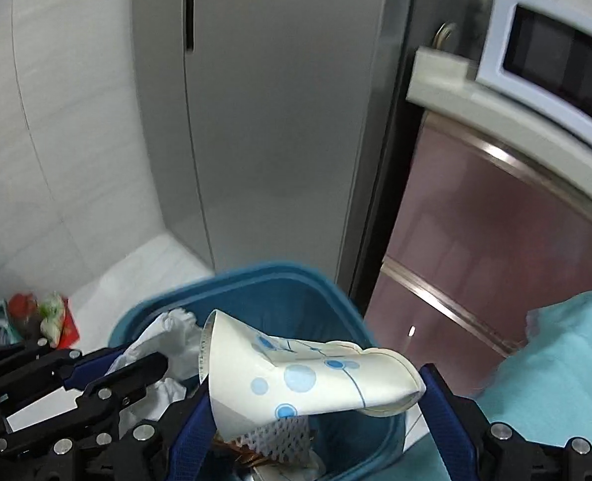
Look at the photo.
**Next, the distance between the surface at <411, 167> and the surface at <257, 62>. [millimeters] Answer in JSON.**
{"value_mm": 351}

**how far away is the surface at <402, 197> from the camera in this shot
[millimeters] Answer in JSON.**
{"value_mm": 531}

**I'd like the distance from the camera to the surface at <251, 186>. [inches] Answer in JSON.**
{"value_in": 28.4}

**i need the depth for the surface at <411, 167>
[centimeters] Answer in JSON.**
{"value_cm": 49.1}

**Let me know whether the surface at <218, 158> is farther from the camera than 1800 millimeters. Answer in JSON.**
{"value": false}

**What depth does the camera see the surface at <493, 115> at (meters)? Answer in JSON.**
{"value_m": 0.341}

